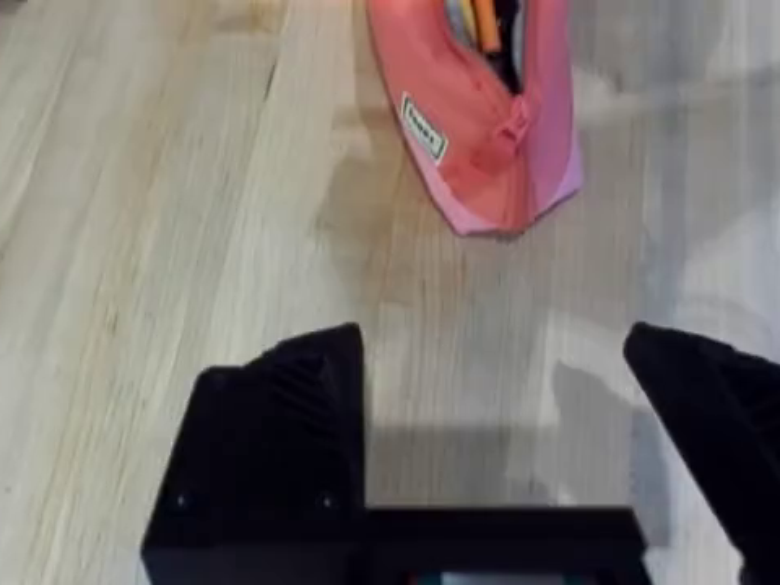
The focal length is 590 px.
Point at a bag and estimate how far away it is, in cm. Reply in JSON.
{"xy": [488, 137], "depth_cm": 26.8}
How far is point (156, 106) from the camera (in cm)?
37.4
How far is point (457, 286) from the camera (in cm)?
32.5
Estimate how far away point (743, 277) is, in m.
0.313
